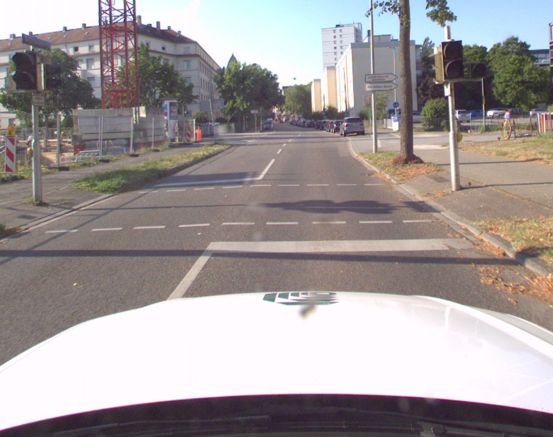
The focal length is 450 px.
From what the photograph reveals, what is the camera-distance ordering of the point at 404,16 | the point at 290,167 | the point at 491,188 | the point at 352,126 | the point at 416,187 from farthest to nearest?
the point at 352,126 → the point at 290,167 → the point at 404,16 → the point at 416,187 → the point at 491,188

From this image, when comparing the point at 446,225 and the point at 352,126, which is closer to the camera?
the point at 446,225

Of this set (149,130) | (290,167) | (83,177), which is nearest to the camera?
(83,177)

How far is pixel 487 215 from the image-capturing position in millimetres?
6749

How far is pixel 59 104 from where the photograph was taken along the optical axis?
45.6 m

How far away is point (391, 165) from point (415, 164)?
2.21 feet

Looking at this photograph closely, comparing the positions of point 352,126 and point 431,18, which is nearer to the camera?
point 431,18

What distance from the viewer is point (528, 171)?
32.9 feet

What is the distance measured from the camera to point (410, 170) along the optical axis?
38.2 ft

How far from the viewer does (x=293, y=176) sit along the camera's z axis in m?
12.5

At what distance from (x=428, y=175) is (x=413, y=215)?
12.9ft

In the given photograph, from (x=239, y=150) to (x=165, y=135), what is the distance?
11.7 meters

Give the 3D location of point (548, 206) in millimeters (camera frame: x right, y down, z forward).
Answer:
(4082, -173, 6664)

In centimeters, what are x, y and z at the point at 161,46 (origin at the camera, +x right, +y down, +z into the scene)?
(-1979, -2882, 7335)

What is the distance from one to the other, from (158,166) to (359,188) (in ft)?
26.0

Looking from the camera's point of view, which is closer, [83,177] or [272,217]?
[272,217]

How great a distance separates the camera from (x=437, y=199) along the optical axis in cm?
831

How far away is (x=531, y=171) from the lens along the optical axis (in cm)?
999

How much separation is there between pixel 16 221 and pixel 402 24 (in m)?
10.4

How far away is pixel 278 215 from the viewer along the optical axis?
756 cm

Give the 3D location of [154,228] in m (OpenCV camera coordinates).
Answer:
(-1.86, 0.12, 7.10)

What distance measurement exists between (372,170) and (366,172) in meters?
0.42

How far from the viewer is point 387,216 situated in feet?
23.9
